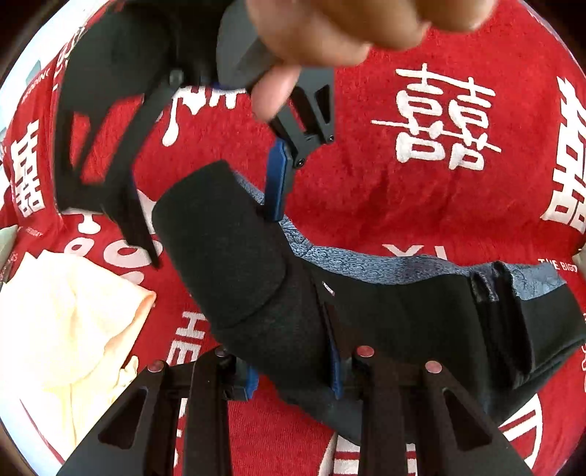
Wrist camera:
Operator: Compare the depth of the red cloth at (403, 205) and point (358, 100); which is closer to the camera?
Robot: Point (358, 100)
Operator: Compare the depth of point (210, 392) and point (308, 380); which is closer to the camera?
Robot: Point (210, 392)
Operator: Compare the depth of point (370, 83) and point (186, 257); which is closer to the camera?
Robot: Point (186, 257)
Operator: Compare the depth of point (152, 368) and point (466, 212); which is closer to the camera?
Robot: Point (152, 368)
